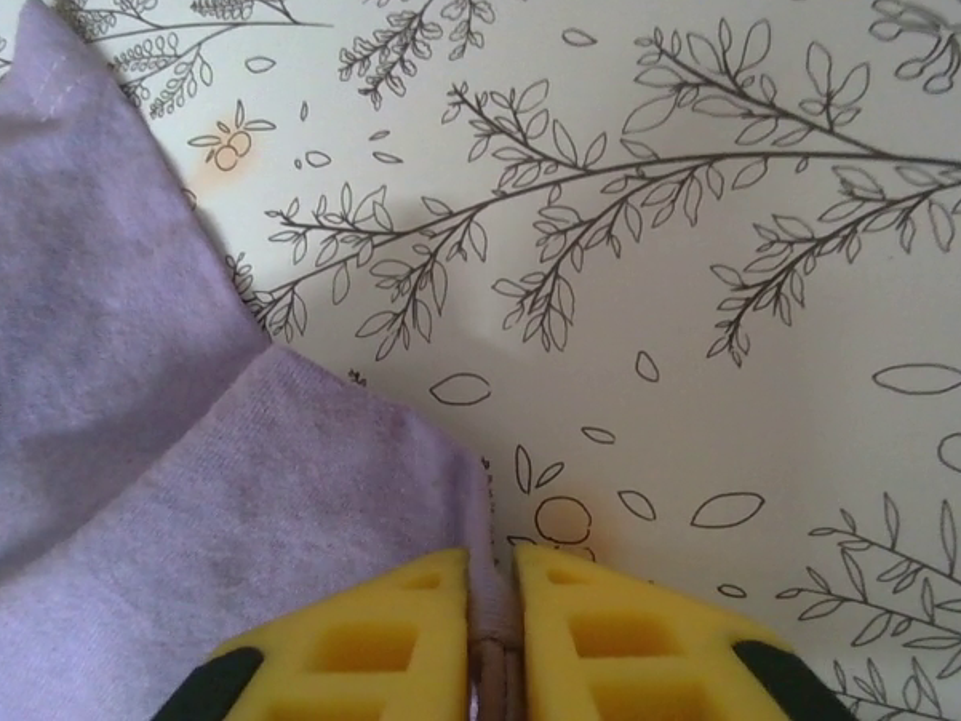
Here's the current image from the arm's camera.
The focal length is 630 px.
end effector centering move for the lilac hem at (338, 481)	left by 0.024 m, up by 0.011 m
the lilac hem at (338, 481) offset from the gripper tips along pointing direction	0.009 m
